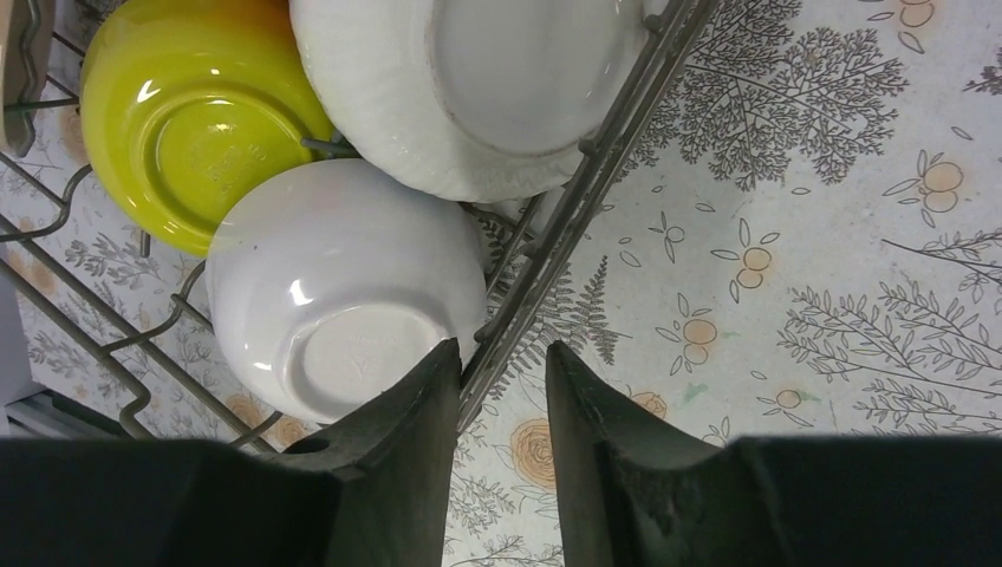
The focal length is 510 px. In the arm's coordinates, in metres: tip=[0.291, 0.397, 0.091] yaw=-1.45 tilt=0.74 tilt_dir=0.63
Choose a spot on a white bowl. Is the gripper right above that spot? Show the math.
White bowl: pixel (345, 274)
Where the gripper would land: (529, 330)
Offset right in the image ≈ -0.053 m
Offset up in the image ≈ 0.020 m
Image right, in the arm's axes = (cos(yaw), sin(yaw)) = (cos(-1.45), sin(-1.45)) = (0.121, -0.993)
Image up, in the arm's axes = (-sin(yaw), cos(yaw)) = (0.993, 0.121)
Move = offset right × image right + offset up × image up = -0.053 × (0.121, -0.993) + 0.020 × (0.993, 0.121) = (0.013, 0.055) m
Target = tip + move = (0.291, 0.397) + (0.013, 0.055) = (0.304, 0.452) m
Length of the move = √(0.013² + 0.055²) = 0.057 m
Lined up (within 0.02 m)? 0.057 ≥ 0.02, so no
